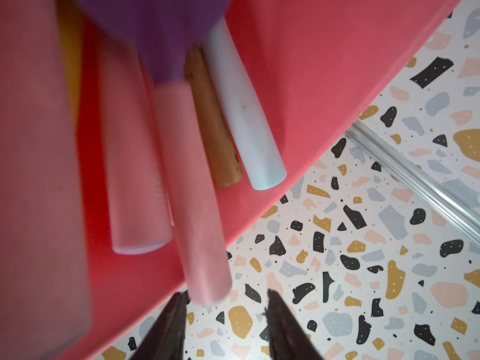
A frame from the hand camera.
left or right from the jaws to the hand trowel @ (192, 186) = left
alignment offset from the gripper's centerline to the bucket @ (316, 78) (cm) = right by 5.7 and up by 8.8
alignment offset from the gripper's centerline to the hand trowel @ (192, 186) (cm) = left by 1.5 and up by 5.0
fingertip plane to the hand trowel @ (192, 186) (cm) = 1.4
